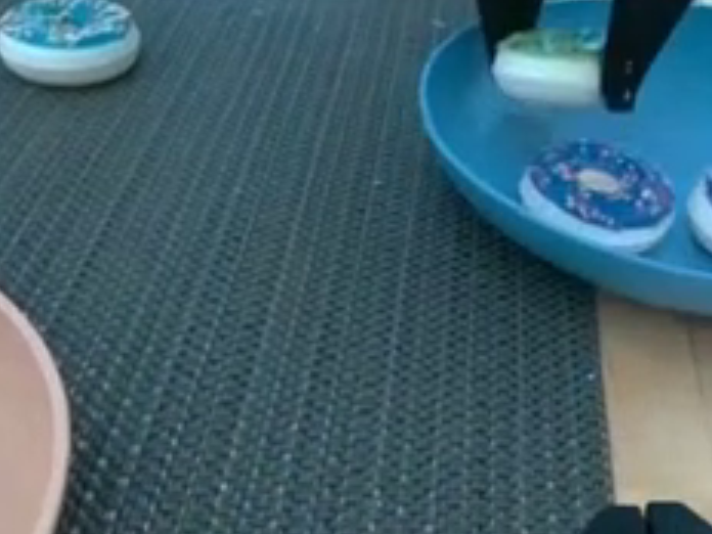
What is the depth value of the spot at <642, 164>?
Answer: Looks like 12.2 inches.
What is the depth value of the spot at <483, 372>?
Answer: Looks like 10.2 inches.
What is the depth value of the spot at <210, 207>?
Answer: Looks like 12.6 inches.
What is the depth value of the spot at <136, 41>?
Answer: Looks like 15.3 inches.
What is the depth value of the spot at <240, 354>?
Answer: Looks like 10.4 inches.
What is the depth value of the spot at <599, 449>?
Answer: Looks like 9.3 inches.
